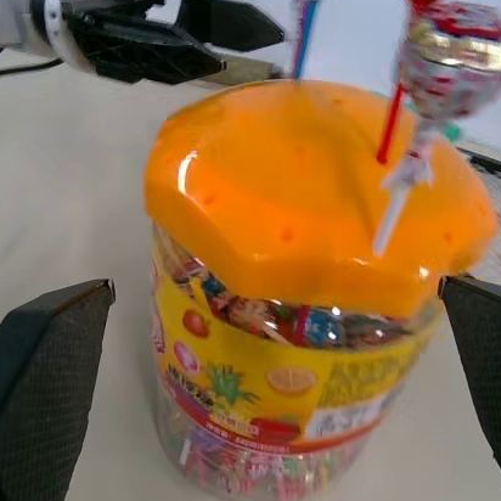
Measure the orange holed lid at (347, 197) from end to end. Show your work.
Actual size ≈ 14.0 cm
Edge pixels: (147, 171), (496, 218)
Apparent size = sqrt((496 - 147)^2 + (218 - 171)^2) = 352 px
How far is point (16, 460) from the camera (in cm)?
6.1
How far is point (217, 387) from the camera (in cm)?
21.4
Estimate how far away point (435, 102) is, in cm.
12.1
